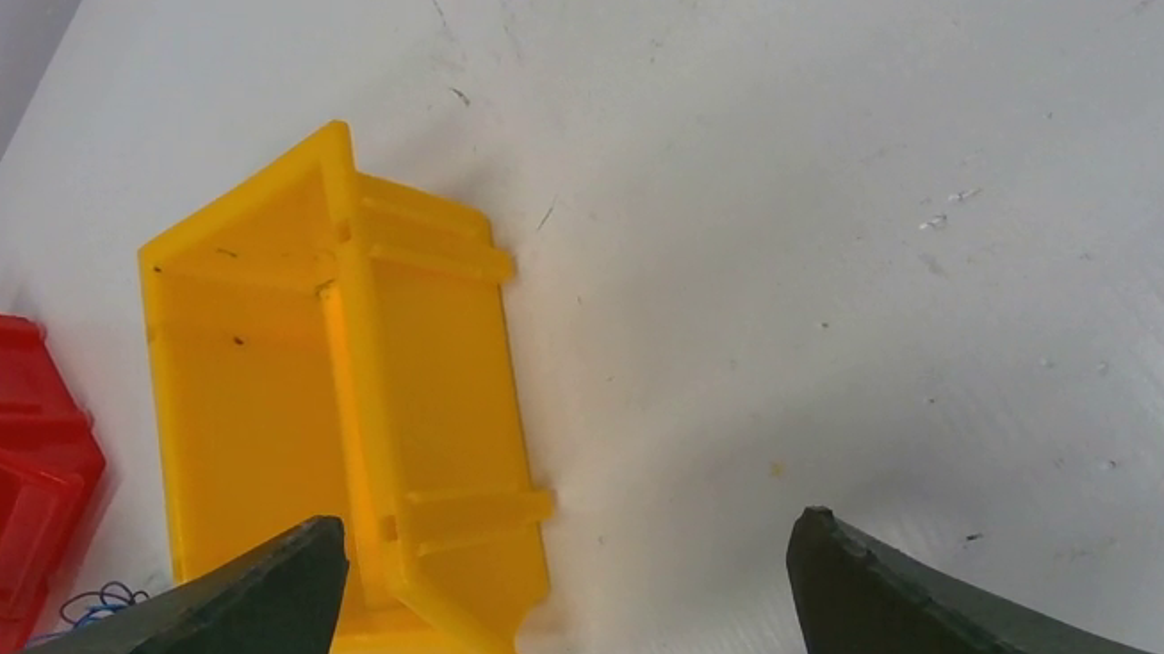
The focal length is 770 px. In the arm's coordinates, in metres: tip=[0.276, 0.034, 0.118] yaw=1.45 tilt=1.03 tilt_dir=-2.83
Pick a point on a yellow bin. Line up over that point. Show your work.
Yellow bin: at (275, 327)
Going straight down, the gripper lands at: (768, 494)
Error right in the picture ≈ -0.204 m
Error up in the picture ≈ 0.065 m
Picture right, in the arm's axes = (cos(yaw), sin(yaw)) = (cos(1.45), sin(1.45)) = (0.121, 0.993)
Picture up, in the arm's axes = (-sin(yaw), cos(yaw)) = (-0.993, 0.121)
Move = error right * picture right + error up * picture up = -0.204 * (0.121, 0.993) + 0.065 * (-0.993, 0.121) = (-0.089, -0.195) m
Goal = tip + move = (0.276, 0.034) + (-0.089, -0.195) = (0.187, -0.161) m
Distance to move = sqrt((-0.089)^2 + (-0.195)^2) = 0.214 m
Lined up before moving (within 0.02 m)? 0.214 >= 0.02, so no
